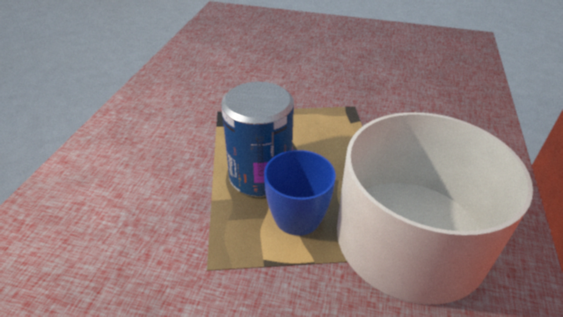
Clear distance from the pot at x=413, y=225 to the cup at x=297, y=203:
0.8 cm
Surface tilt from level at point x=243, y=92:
0 deg
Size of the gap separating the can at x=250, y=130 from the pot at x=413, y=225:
6.7 cm
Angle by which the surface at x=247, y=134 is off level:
90 deg
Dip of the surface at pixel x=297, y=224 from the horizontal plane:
80 deg
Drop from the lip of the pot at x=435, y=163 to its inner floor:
9.6 cm
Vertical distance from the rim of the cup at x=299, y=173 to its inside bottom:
6.2 cm
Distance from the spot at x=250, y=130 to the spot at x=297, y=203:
8.5 cm
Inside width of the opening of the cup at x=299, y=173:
6.6 cm
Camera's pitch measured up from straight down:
48 deg
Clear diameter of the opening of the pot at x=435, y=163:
14.8 cm
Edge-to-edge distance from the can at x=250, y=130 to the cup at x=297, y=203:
0.4 cm
